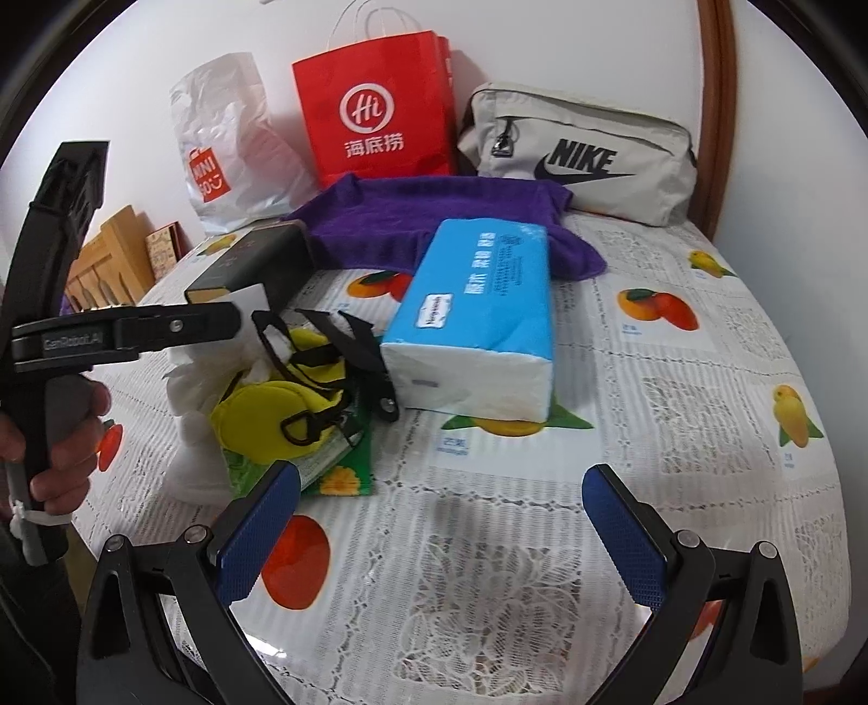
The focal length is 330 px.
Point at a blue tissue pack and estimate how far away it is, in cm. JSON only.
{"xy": [468, 336], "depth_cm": 16.2}
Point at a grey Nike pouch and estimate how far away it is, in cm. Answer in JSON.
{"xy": [628, 165], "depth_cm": 33.8}
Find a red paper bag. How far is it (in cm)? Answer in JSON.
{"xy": [378, 106], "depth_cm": 37.8}
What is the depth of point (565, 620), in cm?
11.2
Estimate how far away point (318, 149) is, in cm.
44.3
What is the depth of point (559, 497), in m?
0.16
